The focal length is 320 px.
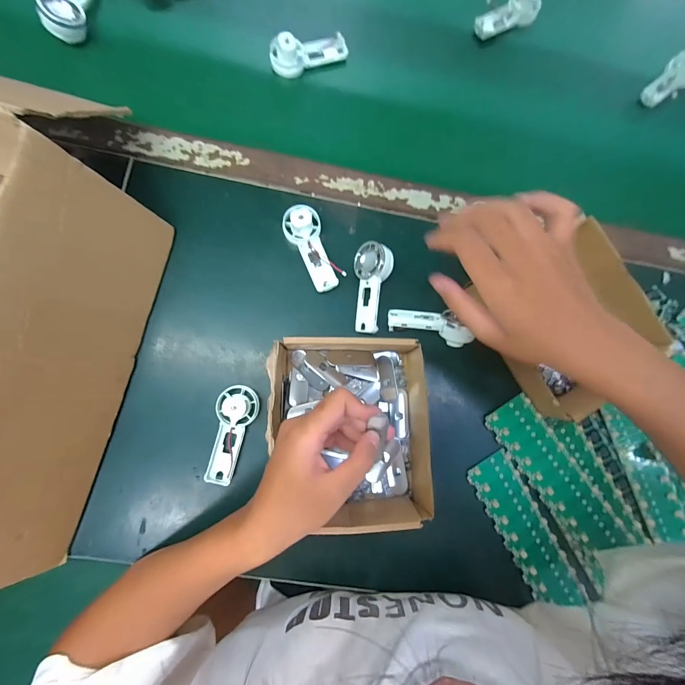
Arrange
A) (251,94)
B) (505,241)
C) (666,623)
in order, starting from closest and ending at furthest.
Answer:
(505,241), (666,623), (251,94)

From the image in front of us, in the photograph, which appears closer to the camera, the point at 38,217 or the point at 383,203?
the point at 38,217

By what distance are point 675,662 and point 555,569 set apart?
109 mm

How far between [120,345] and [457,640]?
1.227 ft

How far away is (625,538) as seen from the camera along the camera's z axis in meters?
0.329

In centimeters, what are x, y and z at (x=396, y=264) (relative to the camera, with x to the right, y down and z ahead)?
(6.1, -8.8, 36.4)

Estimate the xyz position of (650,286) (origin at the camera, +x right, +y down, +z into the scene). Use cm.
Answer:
(36.7, -6.7, 38.6)

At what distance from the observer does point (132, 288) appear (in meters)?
0.307

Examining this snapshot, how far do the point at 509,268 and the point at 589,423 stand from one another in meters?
0.251

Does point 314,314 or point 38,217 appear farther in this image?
point 314,314

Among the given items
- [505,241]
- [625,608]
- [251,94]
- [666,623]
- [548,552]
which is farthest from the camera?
[251,94]

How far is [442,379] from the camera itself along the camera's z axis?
353mm

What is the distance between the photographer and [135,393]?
32.3 centimetres

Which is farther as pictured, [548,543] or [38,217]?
[548,543]

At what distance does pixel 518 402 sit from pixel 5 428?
0.449 metres

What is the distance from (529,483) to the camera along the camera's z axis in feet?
1.126

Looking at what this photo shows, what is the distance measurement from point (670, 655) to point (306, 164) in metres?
0.537

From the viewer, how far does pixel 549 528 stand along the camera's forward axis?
34.2cm

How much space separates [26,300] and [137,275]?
0.299ft

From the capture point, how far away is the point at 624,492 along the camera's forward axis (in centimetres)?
34.7

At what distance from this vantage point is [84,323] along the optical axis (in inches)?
10.79

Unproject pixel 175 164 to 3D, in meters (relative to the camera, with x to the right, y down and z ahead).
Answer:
(-0.184, -0.196, 0.356)

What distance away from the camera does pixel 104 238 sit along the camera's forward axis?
274 mm
